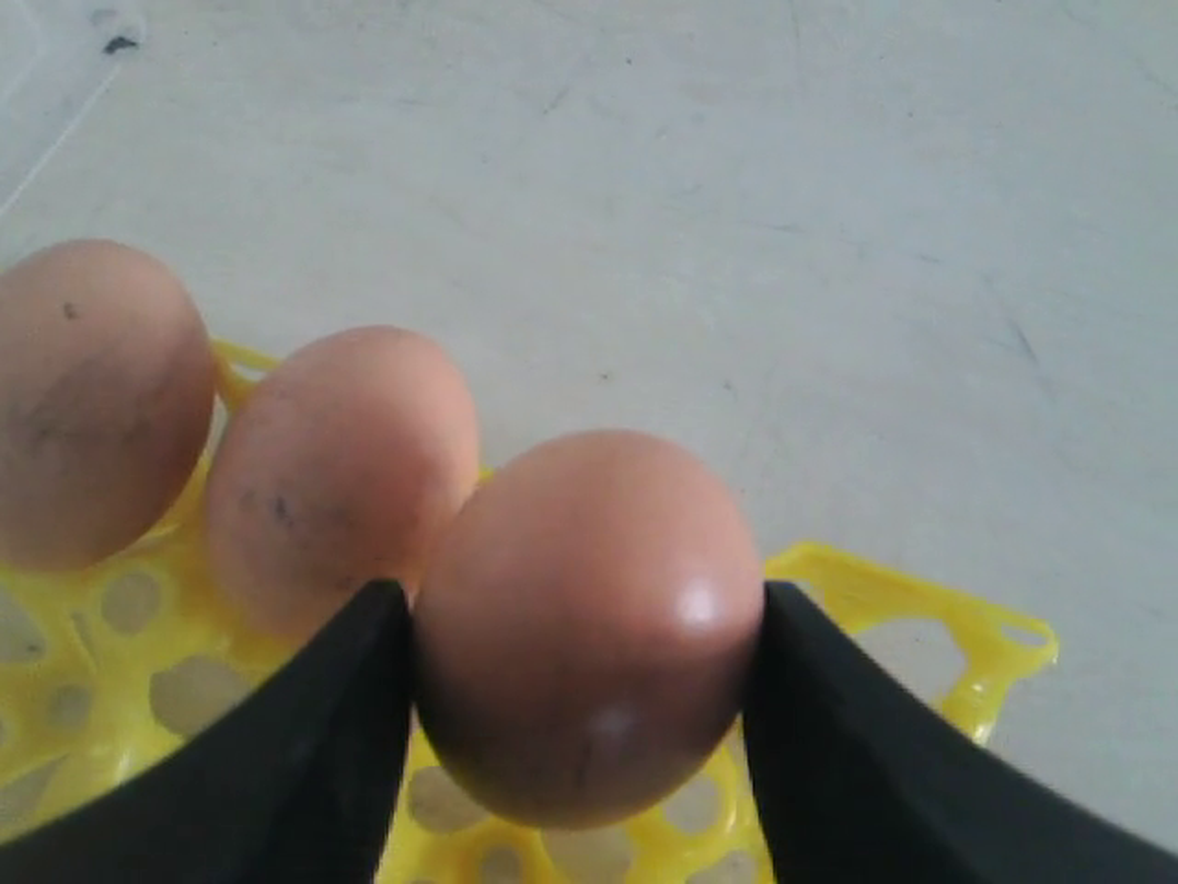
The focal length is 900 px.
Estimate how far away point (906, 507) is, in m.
0.213
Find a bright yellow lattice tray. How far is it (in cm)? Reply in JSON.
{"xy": [124, 654], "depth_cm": 19.0}
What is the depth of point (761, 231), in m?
0.238
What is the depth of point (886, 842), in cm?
7.2
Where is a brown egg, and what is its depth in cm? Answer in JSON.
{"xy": [586, 616], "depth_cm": 10.0}
